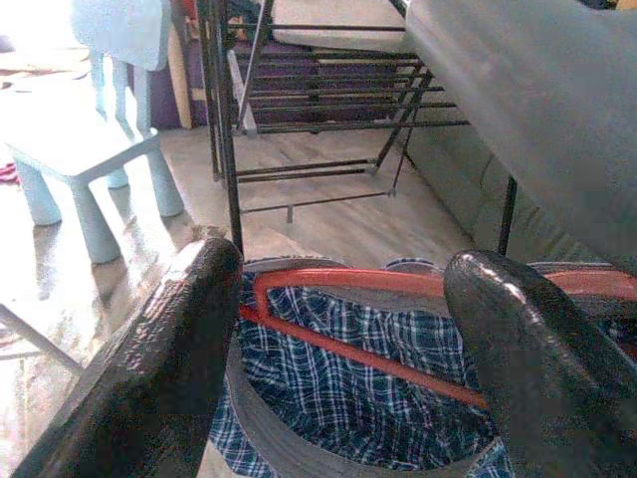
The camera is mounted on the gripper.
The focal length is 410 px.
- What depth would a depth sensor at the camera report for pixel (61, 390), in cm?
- The distance from the camera to pixel (61, 390) is 75.1 cm.
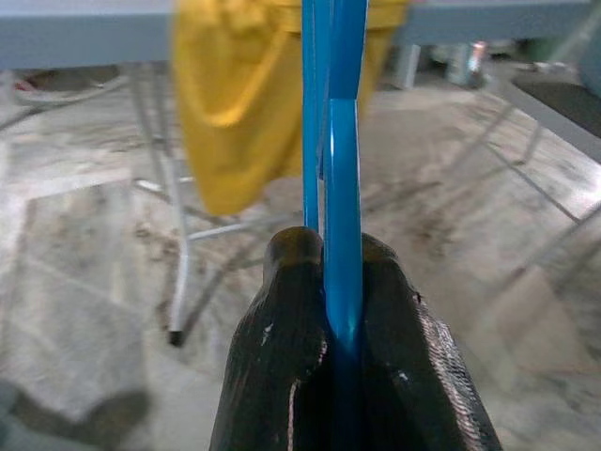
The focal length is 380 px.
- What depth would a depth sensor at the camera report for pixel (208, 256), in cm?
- The distance from the camera to pixel (208, 256) is 98.1 cm.
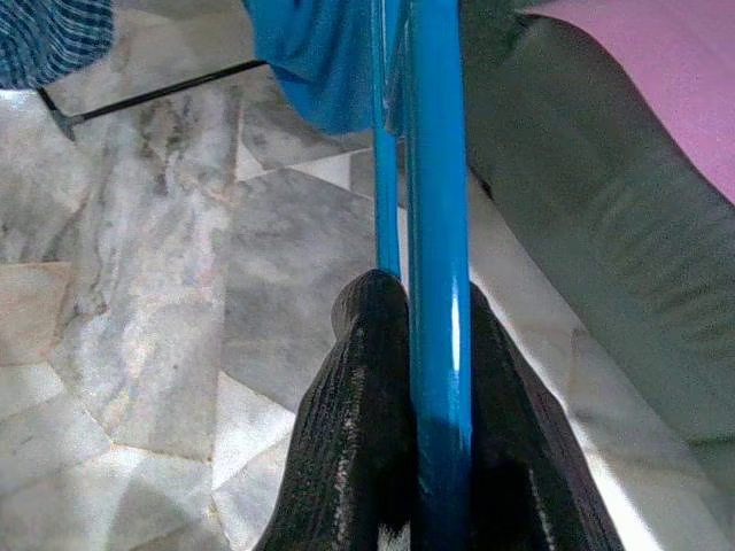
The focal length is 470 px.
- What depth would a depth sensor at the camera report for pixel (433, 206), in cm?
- The distance from the camera to pixel (433, 206) is 6.1 cm.
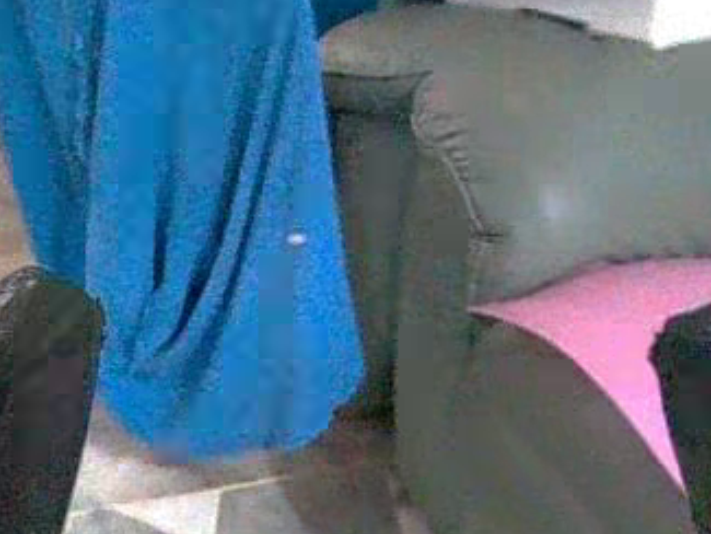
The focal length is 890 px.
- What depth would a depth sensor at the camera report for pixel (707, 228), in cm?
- The distance from the camera to pixel (707, 228) is 81.6 cm.
